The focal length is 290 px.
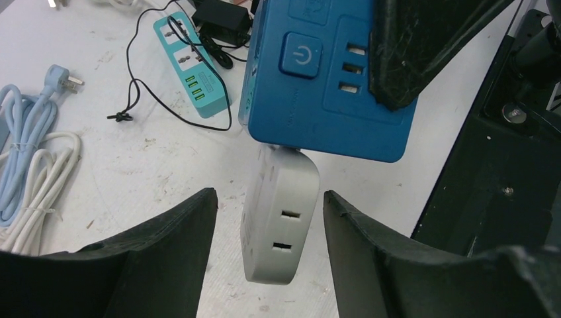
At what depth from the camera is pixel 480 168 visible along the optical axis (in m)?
0.361

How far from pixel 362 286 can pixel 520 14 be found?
0.560m

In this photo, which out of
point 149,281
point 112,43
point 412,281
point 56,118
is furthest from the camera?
point 112,43

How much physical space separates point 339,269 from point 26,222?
38.7 centimetres

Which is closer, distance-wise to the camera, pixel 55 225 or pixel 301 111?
pixel 301 111

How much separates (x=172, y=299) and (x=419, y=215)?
33.1cm

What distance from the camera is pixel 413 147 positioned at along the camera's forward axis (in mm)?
374

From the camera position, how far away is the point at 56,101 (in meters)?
0.408

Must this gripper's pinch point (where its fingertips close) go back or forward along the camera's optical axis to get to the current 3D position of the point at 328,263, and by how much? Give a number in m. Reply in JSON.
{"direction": "forward", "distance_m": 0.188}

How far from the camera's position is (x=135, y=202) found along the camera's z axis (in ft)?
1.193

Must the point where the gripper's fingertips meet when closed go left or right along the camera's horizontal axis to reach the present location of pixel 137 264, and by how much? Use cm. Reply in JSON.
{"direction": "left", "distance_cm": 2.9}

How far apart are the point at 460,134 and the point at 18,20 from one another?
0.687 meters

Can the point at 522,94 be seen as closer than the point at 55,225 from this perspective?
No

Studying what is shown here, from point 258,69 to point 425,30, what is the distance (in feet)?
0.172

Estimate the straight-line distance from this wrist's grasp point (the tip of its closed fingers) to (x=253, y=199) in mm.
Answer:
21

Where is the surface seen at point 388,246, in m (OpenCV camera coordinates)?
(0.029, 0.023, 0.077)

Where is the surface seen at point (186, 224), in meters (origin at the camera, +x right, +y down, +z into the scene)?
(-0.033, 0.022, 0.101)

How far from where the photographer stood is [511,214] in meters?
0.342

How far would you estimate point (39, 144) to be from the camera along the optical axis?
373 millimetres

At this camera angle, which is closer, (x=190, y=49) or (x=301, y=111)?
(x=301, y=111)

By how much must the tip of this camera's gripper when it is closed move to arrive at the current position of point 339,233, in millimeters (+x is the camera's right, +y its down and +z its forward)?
(27, 9, -45)

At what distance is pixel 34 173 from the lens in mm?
334

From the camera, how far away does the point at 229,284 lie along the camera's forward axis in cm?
33.3

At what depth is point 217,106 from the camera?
38.2cm

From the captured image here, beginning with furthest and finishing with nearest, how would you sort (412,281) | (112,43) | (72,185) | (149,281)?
(112,43)
(72,185)
(149,281)
(412,281)

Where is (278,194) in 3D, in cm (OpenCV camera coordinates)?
(0.0, 1.1, 10.3)

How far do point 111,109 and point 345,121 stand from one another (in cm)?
40.5
